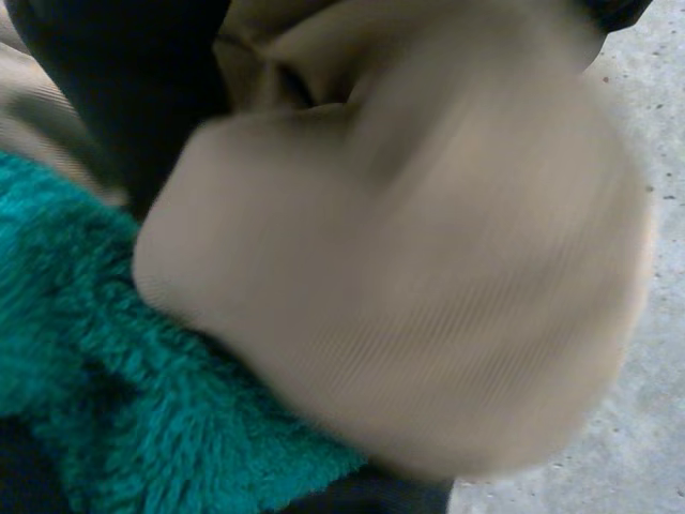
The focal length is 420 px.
[request] What depth does the camera see the spot at pixel column 575, row 477 at? Reply in plain English.
[reply] Its depth is about 17.0 inches.
[request] Please give distance of the spot at pixel column 575, row 477 from the spot at pixel column 656, row 80. Reply in plain English.
[reply] 17.1 inches or so.
[request] Report the depth value at the spot at pixel column 659, row 259. Reply in plain English.
[reply] 17.2 inches.
[request] Roughly how far is the spot at pixel column 655, row 486 from the spot at pixel column 615, row 414 in the actual scene? Reply in plain English.
[reply] My estimate is 2.9 inches.
[request] In the actual world, the spot at pixel column 672, row 254 is how far from the spot at pixel column 680, row 105? Reply in plain English.
[reply] Close to 6.4 inches.
